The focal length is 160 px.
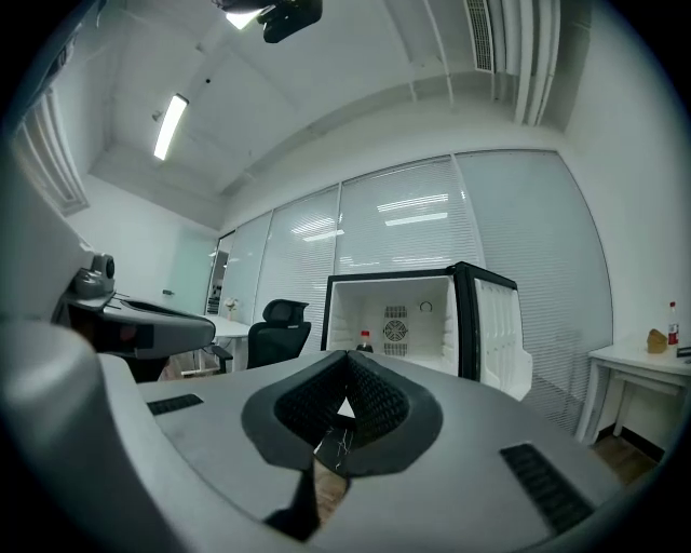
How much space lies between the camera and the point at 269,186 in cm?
228.9

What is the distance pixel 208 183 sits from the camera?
2520 millimetres

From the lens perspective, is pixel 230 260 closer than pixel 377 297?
No

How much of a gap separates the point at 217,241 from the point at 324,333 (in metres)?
3.772

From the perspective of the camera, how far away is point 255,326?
2.717ft

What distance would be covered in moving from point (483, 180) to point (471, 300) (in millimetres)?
1182

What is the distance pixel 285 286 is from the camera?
158.4cm

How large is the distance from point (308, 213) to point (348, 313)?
1404 millimetres

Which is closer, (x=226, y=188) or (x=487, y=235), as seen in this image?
(x=487, y=235)

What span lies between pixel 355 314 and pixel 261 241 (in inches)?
73.35

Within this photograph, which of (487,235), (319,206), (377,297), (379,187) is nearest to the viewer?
(377,297)

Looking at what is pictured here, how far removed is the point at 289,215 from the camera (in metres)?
1.852

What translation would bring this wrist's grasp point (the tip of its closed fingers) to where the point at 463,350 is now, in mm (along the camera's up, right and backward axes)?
(-140, 287, -223)

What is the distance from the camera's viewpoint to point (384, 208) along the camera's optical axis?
127.2 centimetres

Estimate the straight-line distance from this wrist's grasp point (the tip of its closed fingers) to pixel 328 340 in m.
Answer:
0.426

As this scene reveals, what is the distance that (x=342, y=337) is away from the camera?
0.577 m

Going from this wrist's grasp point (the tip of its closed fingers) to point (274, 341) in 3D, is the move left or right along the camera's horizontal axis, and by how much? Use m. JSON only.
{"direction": "left", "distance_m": 0.469}

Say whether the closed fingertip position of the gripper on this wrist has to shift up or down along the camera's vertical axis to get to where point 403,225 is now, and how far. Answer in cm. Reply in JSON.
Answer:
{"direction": "up", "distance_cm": 40.0}

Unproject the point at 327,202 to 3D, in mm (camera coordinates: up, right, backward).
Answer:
(705, -217, -1593)

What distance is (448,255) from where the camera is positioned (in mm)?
974

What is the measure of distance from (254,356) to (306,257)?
97.0cm

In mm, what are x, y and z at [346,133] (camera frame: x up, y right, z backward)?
(1775, -37, -1739)

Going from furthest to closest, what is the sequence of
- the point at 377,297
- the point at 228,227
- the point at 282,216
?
the point at 228,227 → the point at 282,216 → the point at 377,297

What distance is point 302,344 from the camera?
46.77 inches

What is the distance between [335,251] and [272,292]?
0.852m

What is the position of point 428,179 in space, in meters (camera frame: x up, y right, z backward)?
(0.742, 0.640, -1.150)

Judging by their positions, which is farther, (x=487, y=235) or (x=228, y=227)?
(x=228, y=227)
